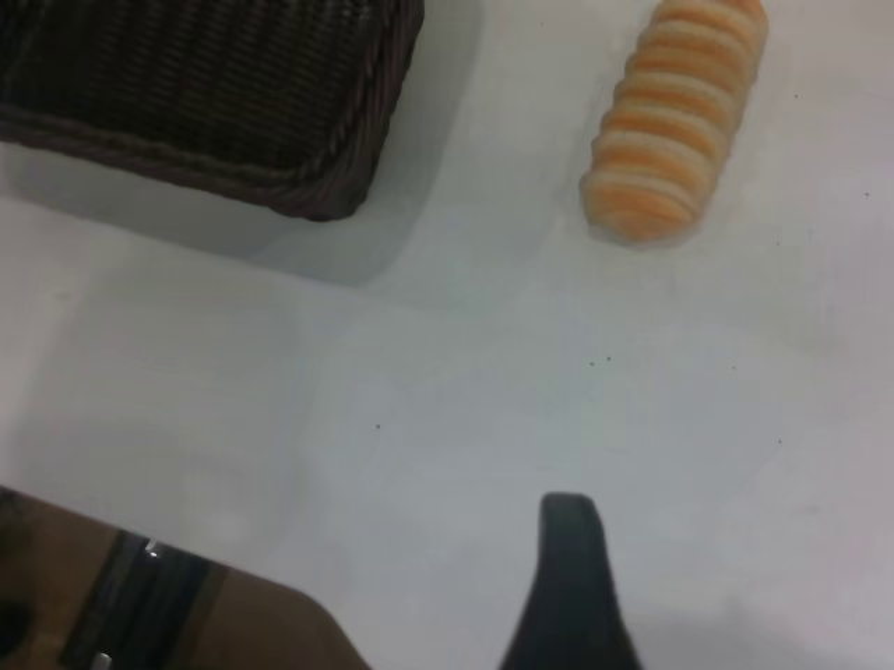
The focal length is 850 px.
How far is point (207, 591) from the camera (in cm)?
41.4
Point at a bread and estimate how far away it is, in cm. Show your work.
Location: (676, 119)
Edges: (615, 90), (734, 138)
Size in pixels = sqrt((734 - 615)^2 + (138 - 90)^2) = 128 px
Real size ≈ 6.3 cm
Depth = focal length * real size / size in pixels = 850 * 6.3 / 128 = 41.8 cm
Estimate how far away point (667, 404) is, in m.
0.412
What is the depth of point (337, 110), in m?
0.467
